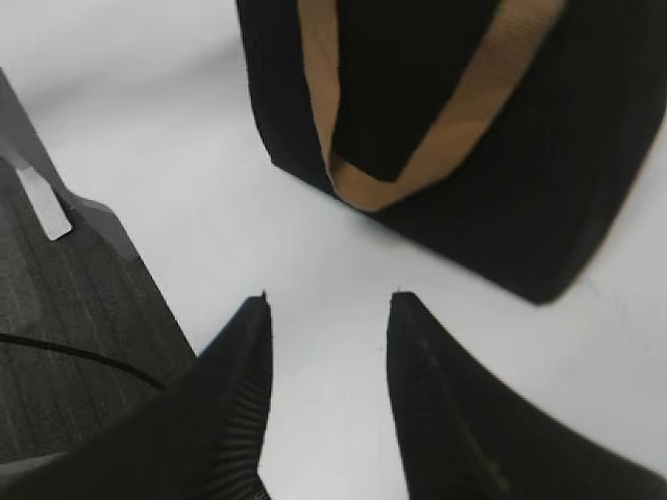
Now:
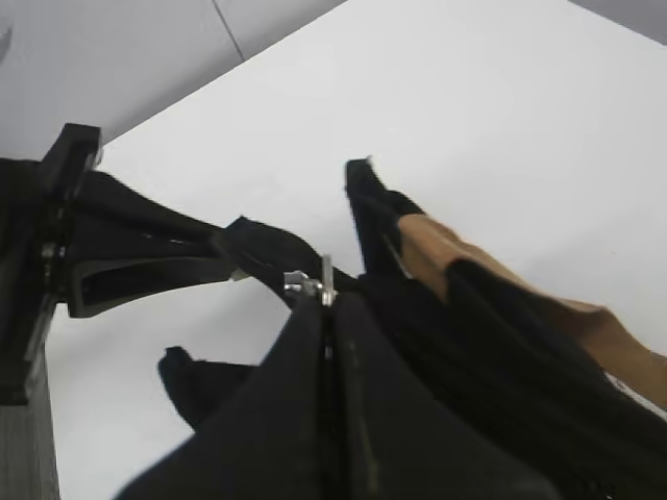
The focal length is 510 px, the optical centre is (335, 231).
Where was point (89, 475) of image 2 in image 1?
[115, 165]
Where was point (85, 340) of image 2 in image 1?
[95, 85]
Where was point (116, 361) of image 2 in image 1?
[127, 97]
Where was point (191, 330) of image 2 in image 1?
[194, 74]
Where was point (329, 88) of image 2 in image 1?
out of view
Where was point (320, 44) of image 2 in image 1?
out of view
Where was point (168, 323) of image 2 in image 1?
[172, 71]
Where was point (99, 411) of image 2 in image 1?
[117, 127]
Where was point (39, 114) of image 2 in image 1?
out of view
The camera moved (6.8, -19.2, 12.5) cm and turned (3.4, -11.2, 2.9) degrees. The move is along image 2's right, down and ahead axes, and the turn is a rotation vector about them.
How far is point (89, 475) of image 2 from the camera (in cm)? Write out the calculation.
Match in image 1: (115, 165)
Lens distortion: small
Without the rotation = (115, 165) rotated by (-3.4, 11.2, -2.9) degrees = (224, 207)
Shift in y = 207 - 475 = -268 px
Pixels from centre = 207 - 231 = -24 px
Depth = (focal length · move down - pixels from centre · move ahead) / shift = (510 · (-19.2) - (-24) · 12.5) / (-268) = (-9792 - (-300)) / (-268) = -9492 / (-268) = 35.4 cm
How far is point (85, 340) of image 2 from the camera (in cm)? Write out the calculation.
Match in image 1: (95, 85)
Lens distortion: small
Without the rotation = (95, 85) rotated by (-3.4, 11.2, -2.9) degrees = (205, 135)
Shift in y = 135 - 340 = -205 px
Pixels from centre = 135 - 231 = -96 px
Depth = (focal length · move down - pixels from centre · move ahead) / shift = (510 · (-19.2) - (-96) · 12.5) / (-205) = (-9792 - (-1200)) / (-205) = -8592 / (-205) = 41.9 cm
